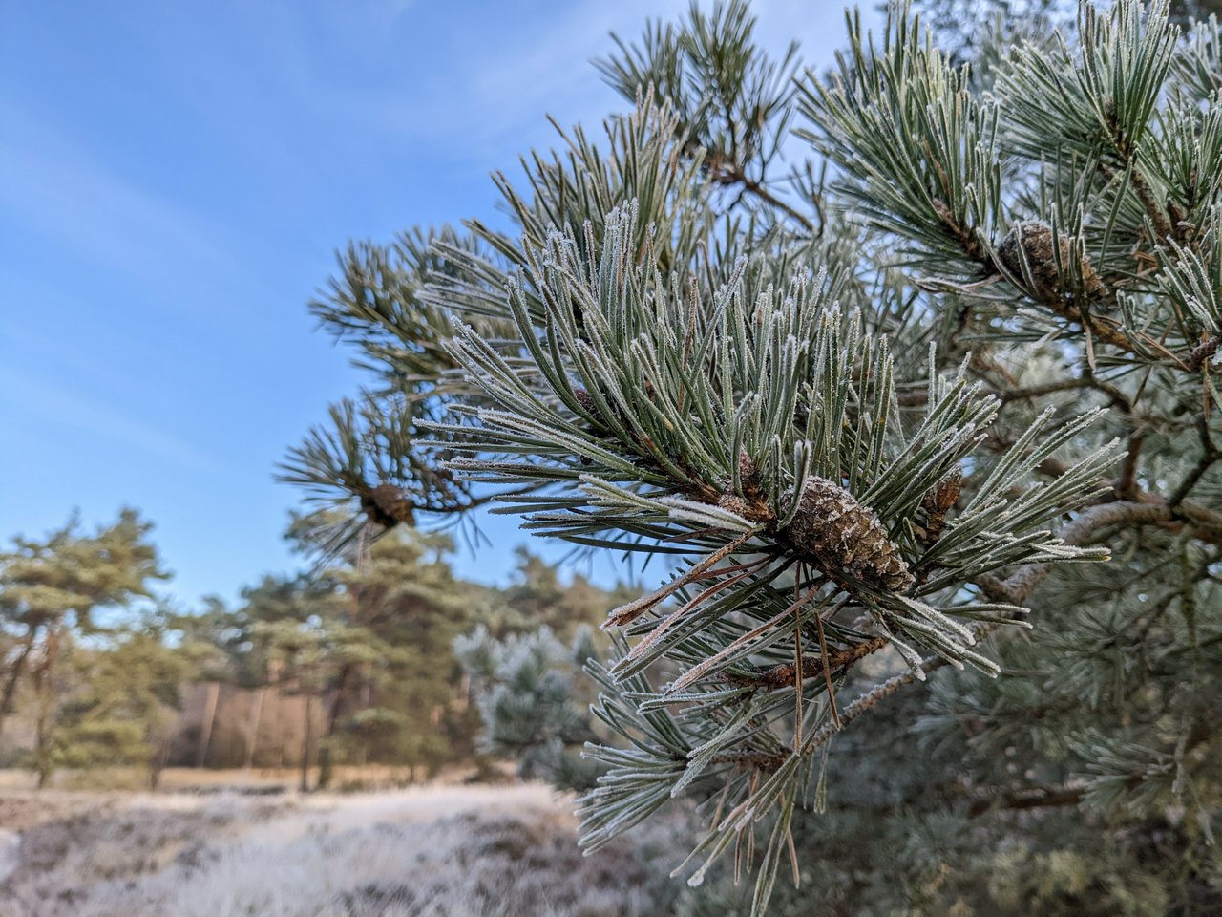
Query: How far away from the viewer does the small pine cone at (846, 537) sit?
Result: approximately 0.257 metres
Query: Checking: how far is the spot at (743, 485) from my camera right now?
Result: approximately 0.260 metres
Query: How far from the camera would you say the spot at (1113, 126) is?
Result: approximately 0.323 metres
Query: Is the spot at (641, 429) nearer than 0.4 metres to the camera or not?
Result: yes
Query: how far between the spot at (1113, 126) and the small pine cone at (846, 537)
Result: approximately 0.201 metres
Query: Can you tell how far the spot at (1146, 54) is from the camera?
Result: approximately 0.313 metres
